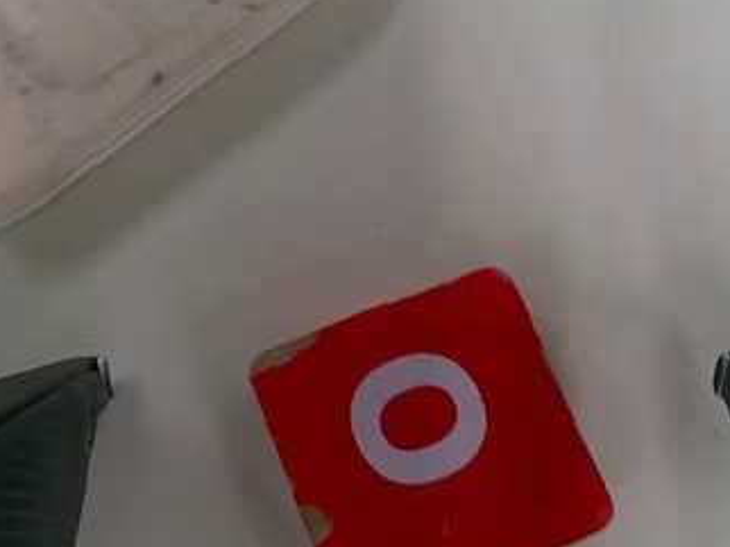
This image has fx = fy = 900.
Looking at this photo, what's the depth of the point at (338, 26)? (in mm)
approximately 118 mm

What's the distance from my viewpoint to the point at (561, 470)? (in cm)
approximately 9.8 cm

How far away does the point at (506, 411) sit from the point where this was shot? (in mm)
approximately 99 mm

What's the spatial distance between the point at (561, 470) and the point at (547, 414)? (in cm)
approximately 0.6 cm

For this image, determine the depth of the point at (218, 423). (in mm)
approximately 107 mm

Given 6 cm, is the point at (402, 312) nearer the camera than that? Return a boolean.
false

